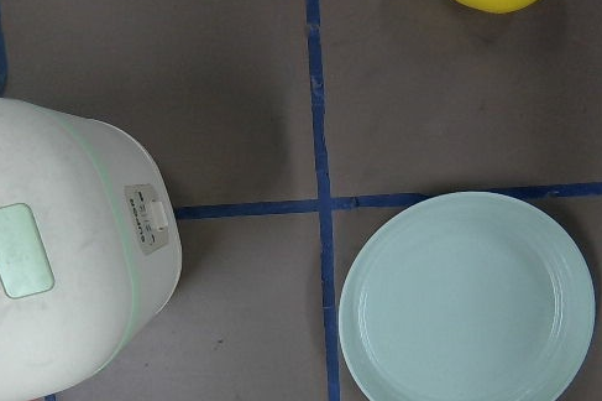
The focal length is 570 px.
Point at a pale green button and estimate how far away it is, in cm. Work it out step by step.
Location: (11, 233)
Edges: (3, 207), (31, 293)
Size in pixels = √((31 - 3)² + (293 - 207)²) = 90 px
Physical size ≈ 4.4 cm
Distance from the camera = focal length × physical size / size in pixels = 570 × 4.4 / 90 = 27.9 cm
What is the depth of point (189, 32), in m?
0.436
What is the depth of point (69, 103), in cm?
44.9
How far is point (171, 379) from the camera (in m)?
0.494
